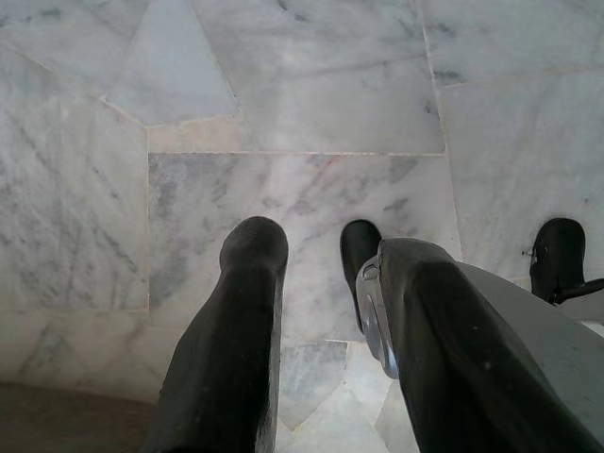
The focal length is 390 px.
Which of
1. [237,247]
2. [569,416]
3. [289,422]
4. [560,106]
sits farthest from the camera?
[289,422]

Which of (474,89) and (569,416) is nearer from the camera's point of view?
(569,416)

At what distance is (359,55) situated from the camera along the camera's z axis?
605 mm

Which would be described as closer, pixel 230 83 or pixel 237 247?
pixel 237 247

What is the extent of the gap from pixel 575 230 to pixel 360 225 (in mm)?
319

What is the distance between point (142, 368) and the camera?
67.9cm

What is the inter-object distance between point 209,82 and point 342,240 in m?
0.339

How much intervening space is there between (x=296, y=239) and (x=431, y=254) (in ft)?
1.821

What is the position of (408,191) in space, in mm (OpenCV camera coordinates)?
(162, -55, 612)

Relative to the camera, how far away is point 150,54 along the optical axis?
0.638 meters

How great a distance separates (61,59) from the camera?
2.135 ft

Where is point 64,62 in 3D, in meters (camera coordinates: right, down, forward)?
(-0.413, -0.278, 0.651)

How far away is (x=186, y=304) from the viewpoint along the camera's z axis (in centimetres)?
66.2

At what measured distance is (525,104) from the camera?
1.923ft

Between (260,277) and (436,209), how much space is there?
1.902ft

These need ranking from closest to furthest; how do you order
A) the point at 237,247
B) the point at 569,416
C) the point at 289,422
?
the point at 569,416 < the point at 237,247 < the point at 289,422

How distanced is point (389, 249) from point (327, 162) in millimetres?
534

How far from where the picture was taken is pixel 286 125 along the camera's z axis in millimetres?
625

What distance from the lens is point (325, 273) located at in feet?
2.078

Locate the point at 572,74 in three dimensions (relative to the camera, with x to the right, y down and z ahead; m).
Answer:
(0.402, -0.229, 0.578)

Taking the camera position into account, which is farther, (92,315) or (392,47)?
(92,315)

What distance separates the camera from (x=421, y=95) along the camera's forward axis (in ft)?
1.965

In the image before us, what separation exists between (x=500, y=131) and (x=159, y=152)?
1.815 ft
